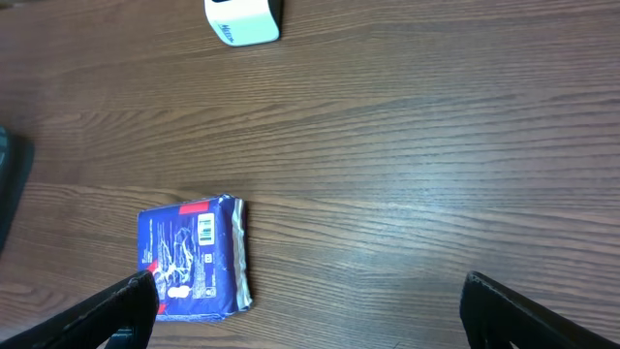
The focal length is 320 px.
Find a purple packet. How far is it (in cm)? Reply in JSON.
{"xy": [190, 232], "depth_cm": 34.4}
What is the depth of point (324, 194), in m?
0.36
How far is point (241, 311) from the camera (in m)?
0.37
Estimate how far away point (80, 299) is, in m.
0.45
